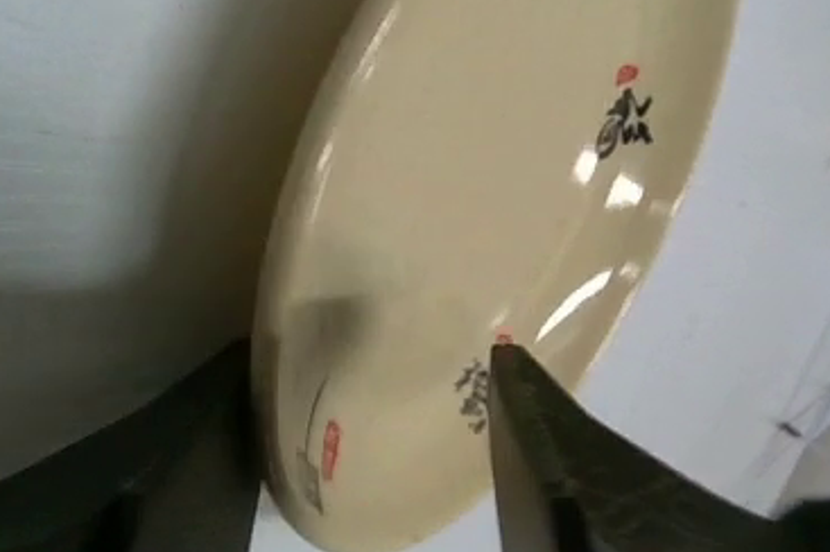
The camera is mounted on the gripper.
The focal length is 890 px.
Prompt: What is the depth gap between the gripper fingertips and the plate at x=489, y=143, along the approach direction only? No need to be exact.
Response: approx. 5 cm

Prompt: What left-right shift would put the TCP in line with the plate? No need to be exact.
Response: right 2 cm

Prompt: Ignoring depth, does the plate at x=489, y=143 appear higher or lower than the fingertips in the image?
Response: higher

